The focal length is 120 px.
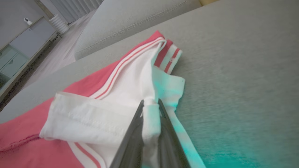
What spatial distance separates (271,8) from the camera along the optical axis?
0.448 ft

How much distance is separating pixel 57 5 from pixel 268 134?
4414mm

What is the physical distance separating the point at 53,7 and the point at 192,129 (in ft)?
13.99

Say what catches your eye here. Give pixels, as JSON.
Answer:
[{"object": "white panel", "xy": [105, 109]}]

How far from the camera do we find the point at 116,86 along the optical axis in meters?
0.13

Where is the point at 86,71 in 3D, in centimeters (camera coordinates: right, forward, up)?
(-13.0, 23.5, 4.4)

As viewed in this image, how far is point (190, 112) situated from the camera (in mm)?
98

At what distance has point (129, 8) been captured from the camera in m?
0.44

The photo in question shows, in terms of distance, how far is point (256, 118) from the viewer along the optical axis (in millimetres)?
79

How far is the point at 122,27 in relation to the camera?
413 mm

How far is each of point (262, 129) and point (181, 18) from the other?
21.0 cm

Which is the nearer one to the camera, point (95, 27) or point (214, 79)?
point (214, 79)

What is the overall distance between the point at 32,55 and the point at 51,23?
97.7 centimetres

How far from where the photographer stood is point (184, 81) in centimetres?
11.4

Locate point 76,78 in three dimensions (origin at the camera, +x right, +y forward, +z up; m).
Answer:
(-0.150, 0.234, 0.030)

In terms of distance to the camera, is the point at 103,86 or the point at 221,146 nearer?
the point at 221,146

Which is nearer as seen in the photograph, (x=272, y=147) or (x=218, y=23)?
(x=272, y=147)

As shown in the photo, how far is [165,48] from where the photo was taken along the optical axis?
12.3cm
